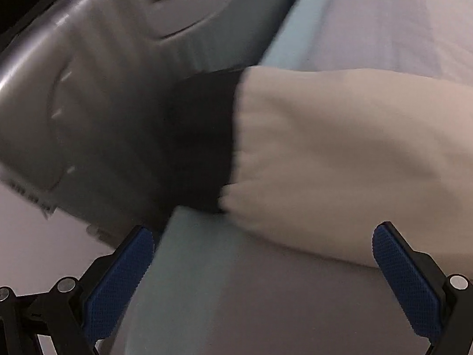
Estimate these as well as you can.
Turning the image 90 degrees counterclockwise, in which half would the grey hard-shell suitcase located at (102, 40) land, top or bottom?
bottom
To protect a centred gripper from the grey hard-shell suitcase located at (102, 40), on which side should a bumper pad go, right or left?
left
